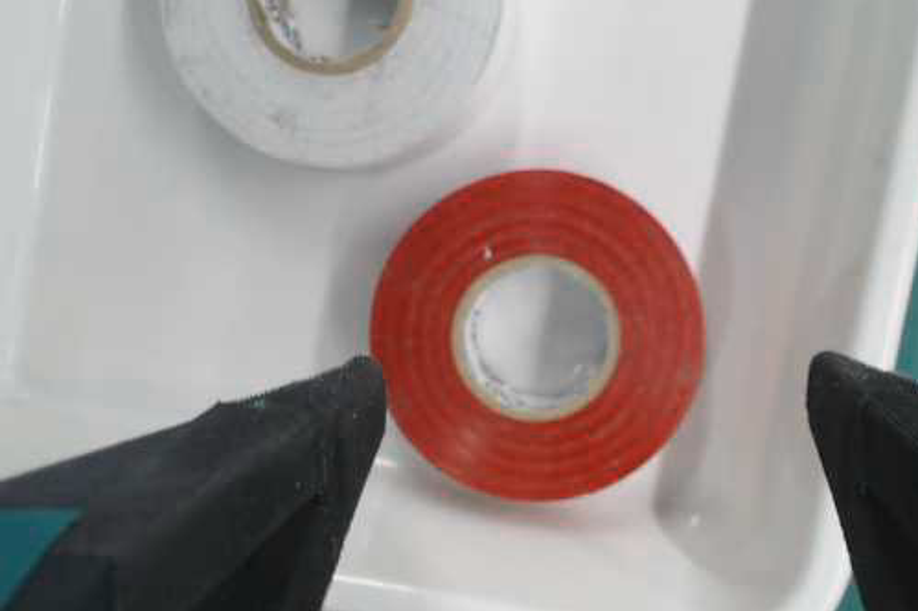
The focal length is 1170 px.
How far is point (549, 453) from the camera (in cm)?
25.4
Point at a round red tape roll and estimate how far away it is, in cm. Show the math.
Location: (512, 216)
Opposite edges: (491, 177), (587, 492)
Size in pixels = sqrt((587 - 491)^2 + (492 - 177)^2) = 329 px
Real size: about 7.1 cm
Depth = focal length * real size / size in pixels = 1170 * 7.1 / 329 = 25.2 cm
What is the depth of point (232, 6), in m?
0.25
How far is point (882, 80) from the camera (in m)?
0.24
